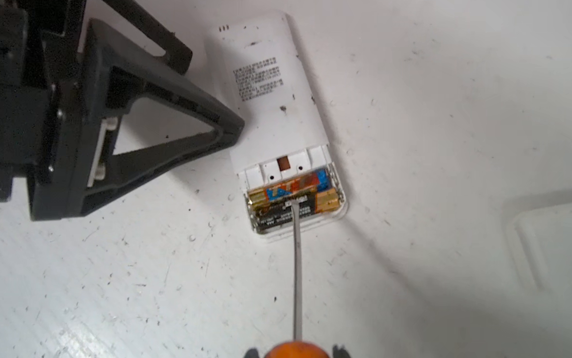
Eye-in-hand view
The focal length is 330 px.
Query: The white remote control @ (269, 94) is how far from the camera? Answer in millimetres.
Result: 182
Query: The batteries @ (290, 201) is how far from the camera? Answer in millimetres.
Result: 166
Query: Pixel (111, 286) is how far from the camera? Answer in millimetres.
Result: 176
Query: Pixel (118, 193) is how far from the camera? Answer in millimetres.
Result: 136
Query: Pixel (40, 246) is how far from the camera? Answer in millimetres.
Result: 187
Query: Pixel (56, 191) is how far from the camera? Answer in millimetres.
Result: 116
